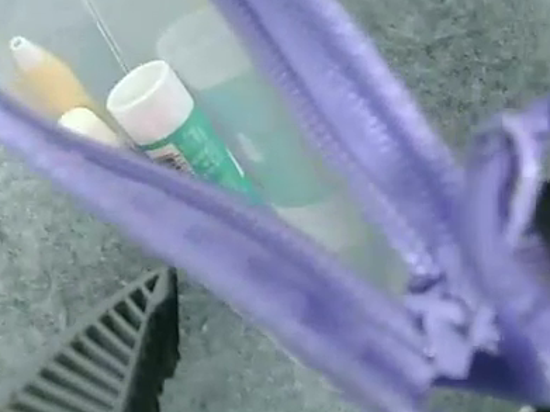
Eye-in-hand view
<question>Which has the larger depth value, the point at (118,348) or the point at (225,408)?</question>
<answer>The point at (225,408), by depth.</answer>
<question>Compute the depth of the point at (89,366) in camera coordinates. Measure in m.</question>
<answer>Close to 0.091 meters.</answer>
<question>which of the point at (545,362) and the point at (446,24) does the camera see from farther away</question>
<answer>The point at (446,24) sits farther back.</answer>
